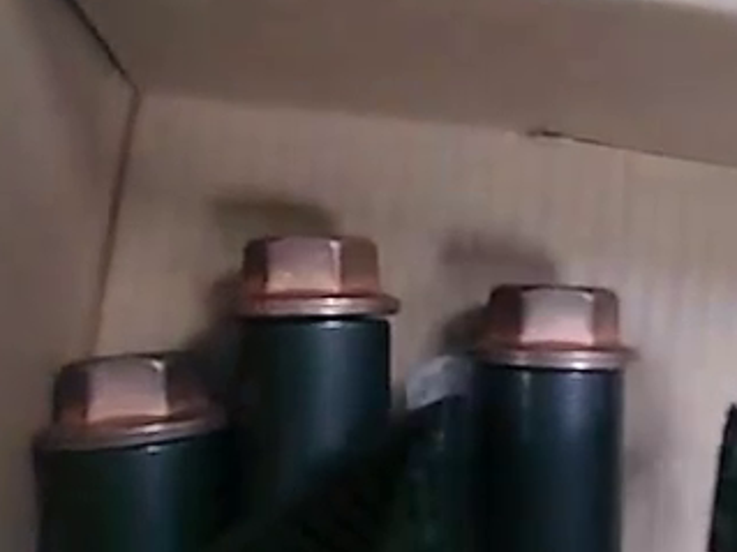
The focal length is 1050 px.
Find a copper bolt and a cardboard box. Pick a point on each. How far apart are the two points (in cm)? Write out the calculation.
Copper bolt: pixel (313, 278), depth ≈ 12.5 cm
Cardboard box: pixel (183, 65), depth ≈ 12.9 cm
Difference across the image ≈ 3.1 cm
Depth difference = 12.9 - 12.5 = 0.4 cm
Total distance = √(difference across the image² + depth difference²) = √(3.1² + 0.4²) = 3.1 cm
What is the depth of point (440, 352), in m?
0.139
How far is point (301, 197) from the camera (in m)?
0.139
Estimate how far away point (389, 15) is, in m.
0.107
